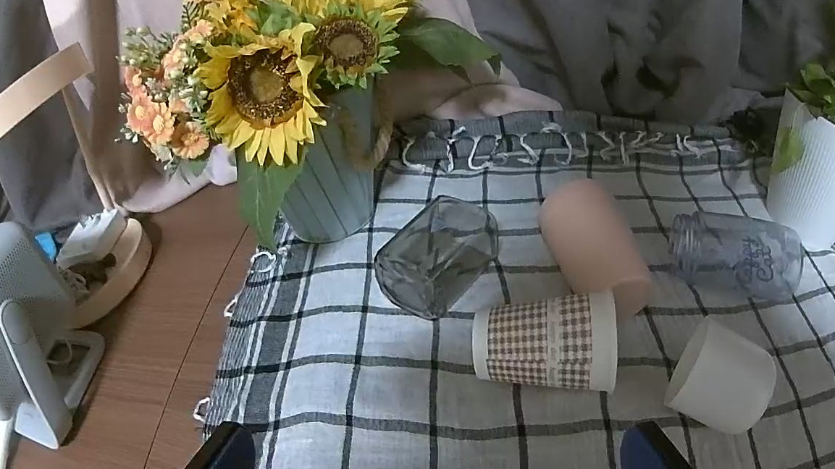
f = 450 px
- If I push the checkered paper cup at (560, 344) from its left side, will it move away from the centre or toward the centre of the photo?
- Away from the centre
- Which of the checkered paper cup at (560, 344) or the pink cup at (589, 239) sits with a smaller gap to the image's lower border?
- The checkered paper cup
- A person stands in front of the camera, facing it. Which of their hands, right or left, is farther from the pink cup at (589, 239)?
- Right
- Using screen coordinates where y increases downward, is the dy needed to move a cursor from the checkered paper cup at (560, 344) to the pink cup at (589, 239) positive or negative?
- Negative
